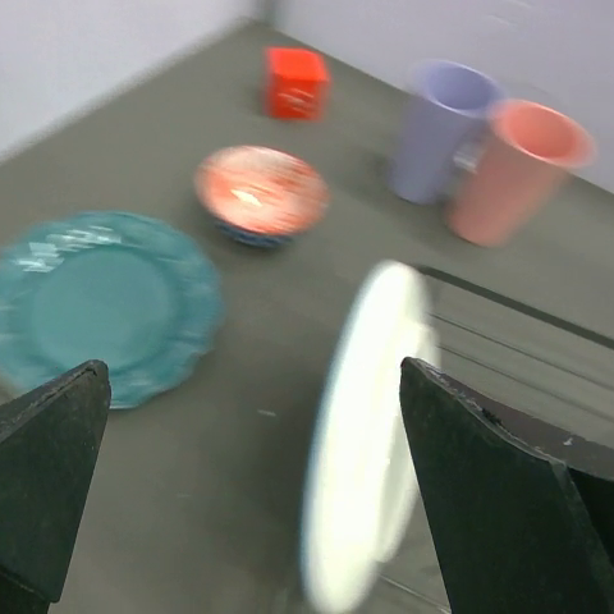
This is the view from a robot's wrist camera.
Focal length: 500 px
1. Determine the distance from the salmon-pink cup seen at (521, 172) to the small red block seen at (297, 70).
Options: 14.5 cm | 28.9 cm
28.9 cm
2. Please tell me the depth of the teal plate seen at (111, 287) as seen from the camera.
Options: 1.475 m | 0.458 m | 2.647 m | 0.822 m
0.458 m
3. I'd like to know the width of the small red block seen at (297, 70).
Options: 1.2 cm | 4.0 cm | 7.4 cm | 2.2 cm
7.4 cm
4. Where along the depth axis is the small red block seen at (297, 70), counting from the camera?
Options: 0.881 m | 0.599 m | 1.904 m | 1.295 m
0.599 m
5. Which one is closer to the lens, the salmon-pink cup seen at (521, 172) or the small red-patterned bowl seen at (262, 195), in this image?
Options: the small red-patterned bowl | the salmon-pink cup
the salmon-pink cup
